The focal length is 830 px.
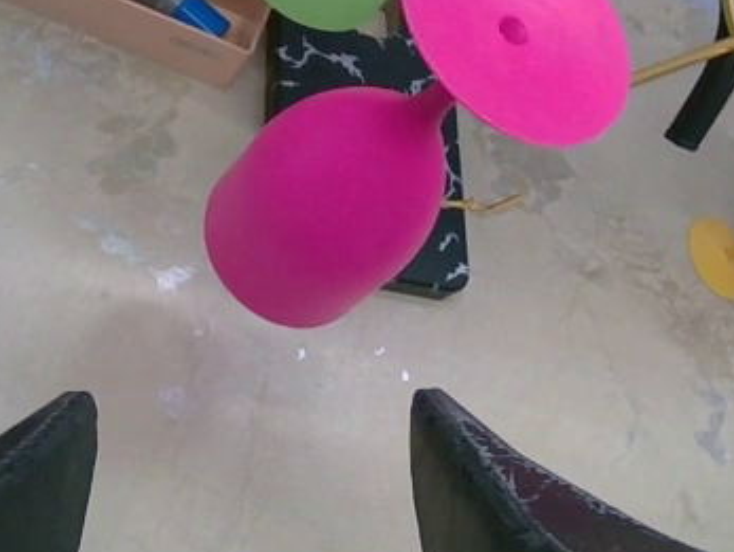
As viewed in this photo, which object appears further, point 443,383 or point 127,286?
point 443,383

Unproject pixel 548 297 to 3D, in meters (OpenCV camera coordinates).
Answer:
(0.129, 0.015, 0.599)

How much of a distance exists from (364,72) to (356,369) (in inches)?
7.94

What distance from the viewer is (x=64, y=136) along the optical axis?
449 millimetres

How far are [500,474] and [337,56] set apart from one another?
1.564ft

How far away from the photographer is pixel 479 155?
0.612m

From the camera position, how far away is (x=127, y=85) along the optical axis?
1.578 feet

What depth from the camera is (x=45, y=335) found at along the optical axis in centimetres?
40.8

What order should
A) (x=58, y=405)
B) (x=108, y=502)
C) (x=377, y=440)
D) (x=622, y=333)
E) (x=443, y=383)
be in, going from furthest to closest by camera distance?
(x=622, y=333) > (x=443, y=383) > (x=377, y=440) > (x=108, y=502) > (x=58, y=405)

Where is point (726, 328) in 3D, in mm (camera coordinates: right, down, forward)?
(290, 43, 690)

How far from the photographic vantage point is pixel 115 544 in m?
0.393

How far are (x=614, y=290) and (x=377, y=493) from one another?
0.267m

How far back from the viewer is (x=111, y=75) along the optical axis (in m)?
0.477

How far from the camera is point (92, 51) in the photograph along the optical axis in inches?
18.71

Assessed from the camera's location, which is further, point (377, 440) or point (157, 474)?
point (377, 440)

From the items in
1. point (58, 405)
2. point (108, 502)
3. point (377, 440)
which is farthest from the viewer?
point (377, 440)

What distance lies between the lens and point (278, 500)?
44.4 centimetres

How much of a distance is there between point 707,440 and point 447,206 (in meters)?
0.277

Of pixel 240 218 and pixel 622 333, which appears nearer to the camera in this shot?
pixel 240 218

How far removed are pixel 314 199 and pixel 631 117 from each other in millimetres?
513

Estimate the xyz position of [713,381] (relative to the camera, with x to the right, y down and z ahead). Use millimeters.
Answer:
(268, 82, 661)

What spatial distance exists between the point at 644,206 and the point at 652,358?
0.132 meters

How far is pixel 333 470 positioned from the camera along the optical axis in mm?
467
